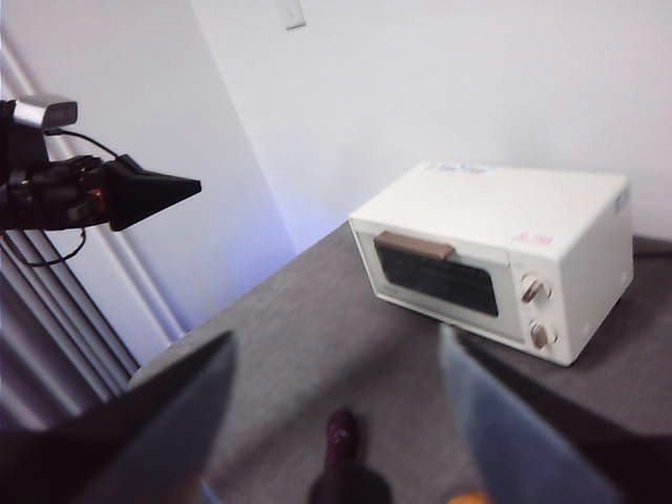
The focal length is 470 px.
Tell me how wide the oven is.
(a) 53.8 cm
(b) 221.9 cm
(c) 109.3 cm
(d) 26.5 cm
(d)
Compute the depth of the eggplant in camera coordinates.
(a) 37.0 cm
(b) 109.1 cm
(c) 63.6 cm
(c)
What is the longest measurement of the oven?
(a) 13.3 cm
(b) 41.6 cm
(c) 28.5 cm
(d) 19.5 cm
(b)
